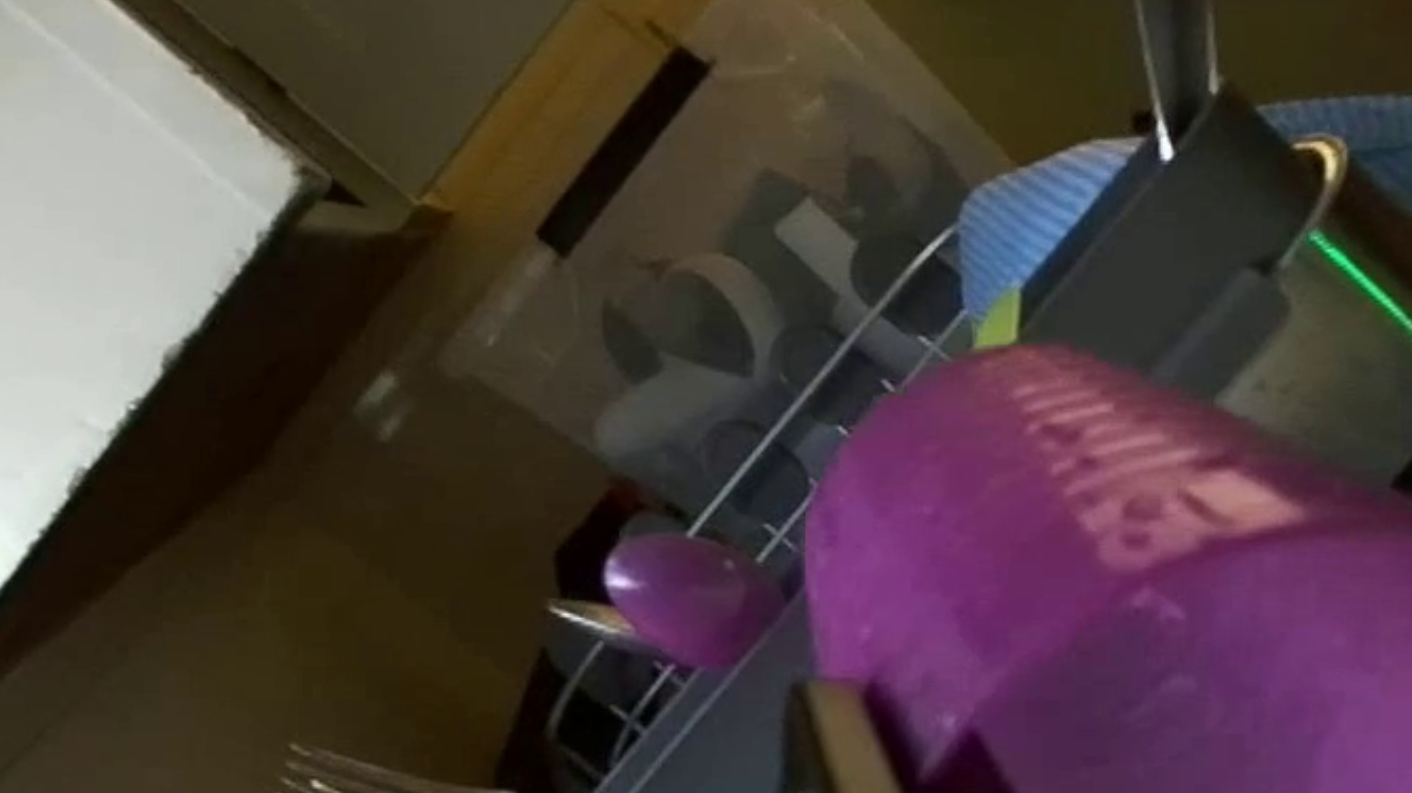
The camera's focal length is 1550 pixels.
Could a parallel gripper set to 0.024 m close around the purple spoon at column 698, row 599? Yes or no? No.
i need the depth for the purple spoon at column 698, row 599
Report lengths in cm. It's roughly 40.8 cm from the lens.
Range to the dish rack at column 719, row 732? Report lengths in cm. Close to 41.6 cm.
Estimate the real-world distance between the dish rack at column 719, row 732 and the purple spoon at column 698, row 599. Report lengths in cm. About 3.7 cm.
